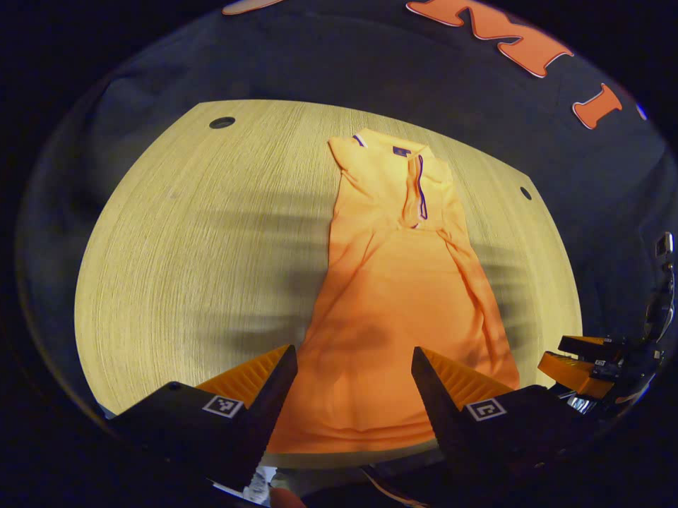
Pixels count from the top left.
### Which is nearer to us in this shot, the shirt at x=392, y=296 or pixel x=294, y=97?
the shirt at x=392, y=296

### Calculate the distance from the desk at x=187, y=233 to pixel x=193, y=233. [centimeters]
1.1 centimeters

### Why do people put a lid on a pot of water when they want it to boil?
The lid keeps the heat in, so the water boils sooner.

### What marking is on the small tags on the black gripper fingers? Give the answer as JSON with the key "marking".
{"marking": "black and white square code"}

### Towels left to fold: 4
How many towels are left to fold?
There are 4 towels left to fold.

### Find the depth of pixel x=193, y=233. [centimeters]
26.1 centimeters

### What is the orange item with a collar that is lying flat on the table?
It is a short-sleeved polo shirt.

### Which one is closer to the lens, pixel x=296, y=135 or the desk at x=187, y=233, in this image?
the desk at x=187, y=233

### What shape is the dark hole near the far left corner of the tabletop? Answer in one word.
Round

